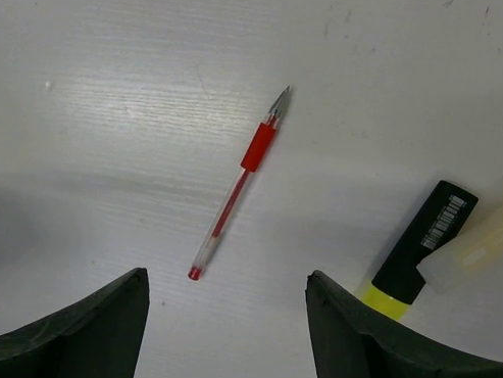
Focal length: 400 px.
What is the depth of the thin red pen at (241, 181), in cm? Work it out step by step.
Actual span ≈ 13.8 cm
Endpoints: (192, 279), (289, 86)
Apparent span = √((289 − 192)² + (279 − 86)²) = 216 px
Distance from the camera = focal length × actual span ÷ apparent span = 400 × 13.8 ÷ 216 = 25.6 cm
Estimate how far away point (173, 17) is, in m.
0.240
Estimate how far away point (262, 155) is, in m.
0.245
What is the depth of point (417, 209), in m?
0.239
